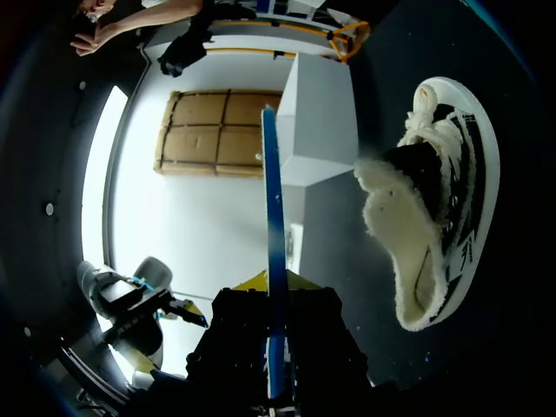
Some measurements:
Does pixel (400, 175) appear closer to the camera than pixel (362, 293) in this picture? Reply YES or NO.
YES
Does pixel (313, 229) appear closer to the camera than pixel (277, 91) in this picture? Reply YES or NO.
YES
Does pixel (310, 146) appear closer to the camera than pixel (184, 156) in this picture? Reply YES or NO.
YES
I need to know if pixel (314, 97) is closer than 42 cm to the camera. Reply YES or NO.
YES
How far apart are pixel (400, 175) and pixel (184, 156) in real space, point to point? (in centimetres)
Approx. 158.0 cm
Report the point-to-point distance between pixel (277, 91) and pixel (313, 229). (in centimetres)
Approx. 138.6 cm
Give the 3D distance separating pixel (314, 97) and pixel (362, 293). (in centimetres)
Approx. 39.7 cm
